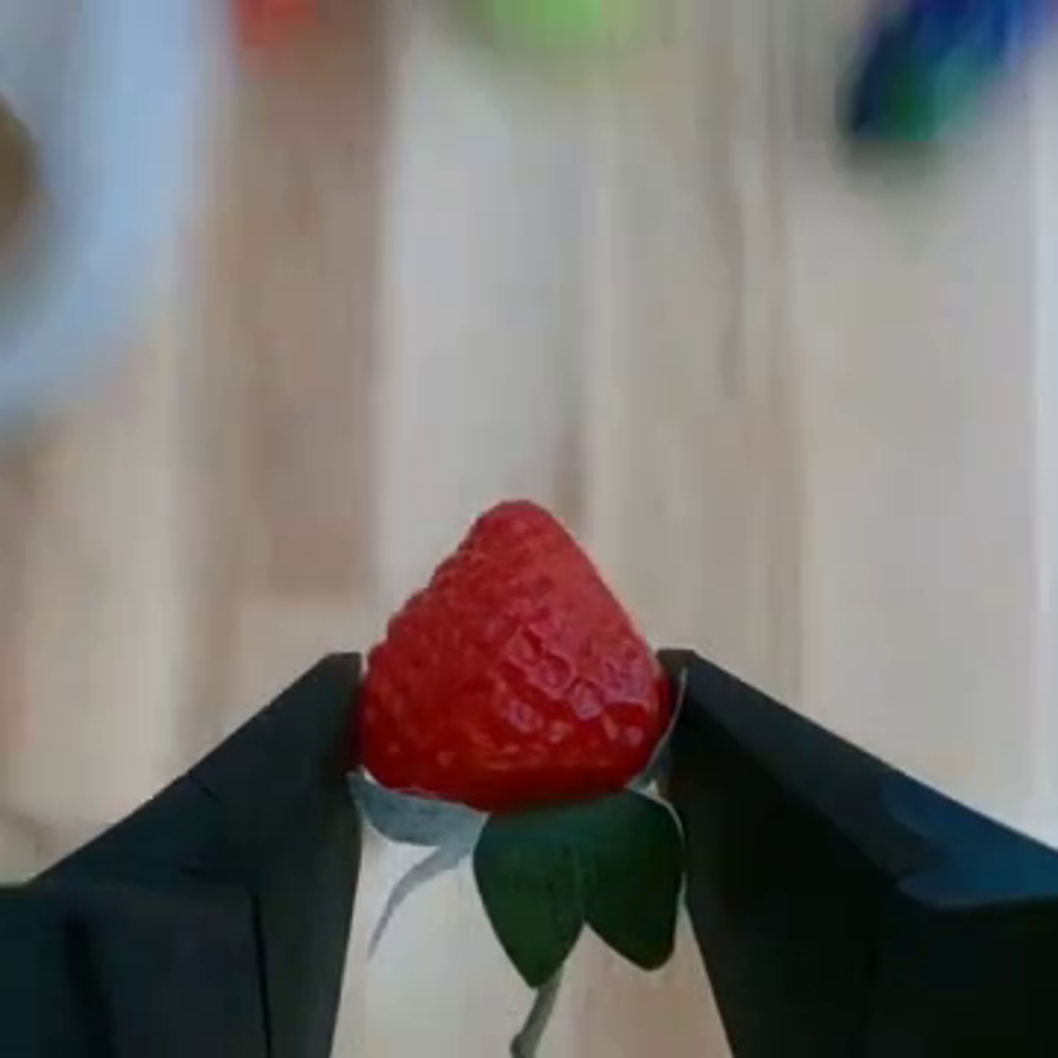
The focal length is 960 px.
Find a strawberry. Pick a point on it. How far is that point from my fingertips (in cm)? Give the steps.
Where the fingertips would meet: pixel (519, 696), depth ≈ 10.9 cm
Strawberry: pixel (512, 695), depth ≈ 8.5 cm
Ahead = object depth - fingertip depth = 8.5 - 10.9 = -2.4 cm
Right of the fingertips ≈ -0.3 cm
Down from the fingertips ≈ -0.4 cm
Distance = √(ahead² + right² + down²) = √((-2.4)² + (-0.3)² + (-0.4)²) = 2.5 cm
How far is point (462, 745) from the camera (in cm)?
8.4
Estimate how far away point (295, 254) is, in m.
0.210
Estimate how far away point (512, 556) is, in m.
0.096
